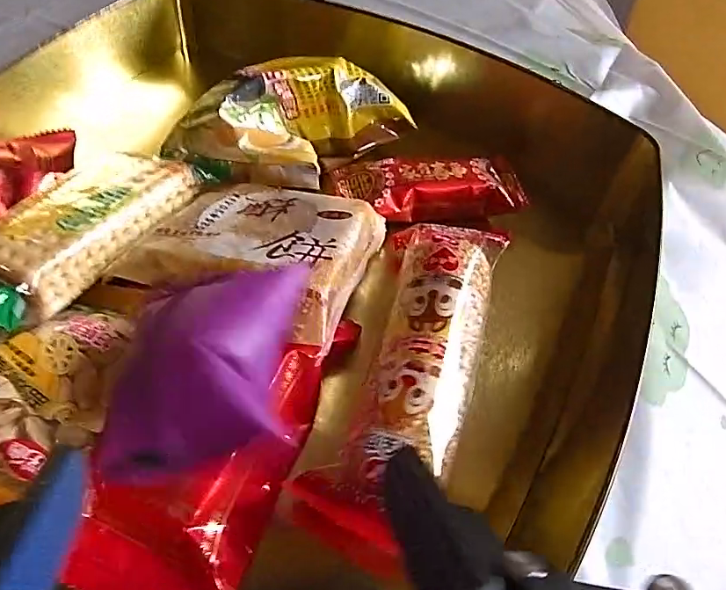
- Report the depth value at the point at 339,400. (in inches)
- Somewhere near 6.6 inches.
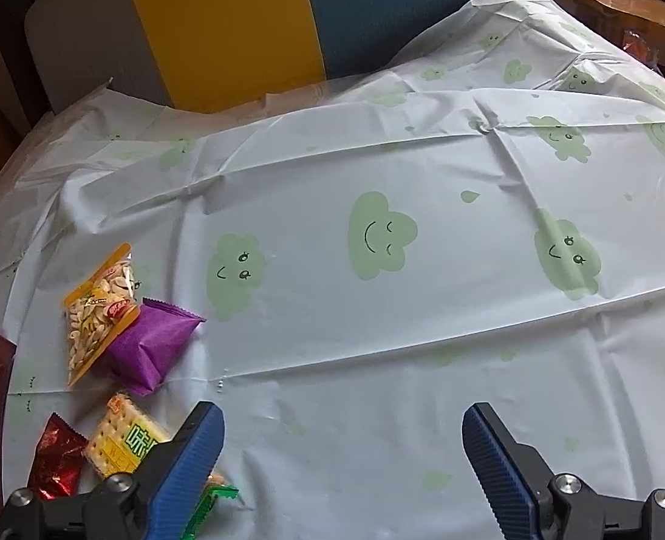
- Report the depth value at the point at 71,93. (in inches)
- Somewhere near 28.4 inches.
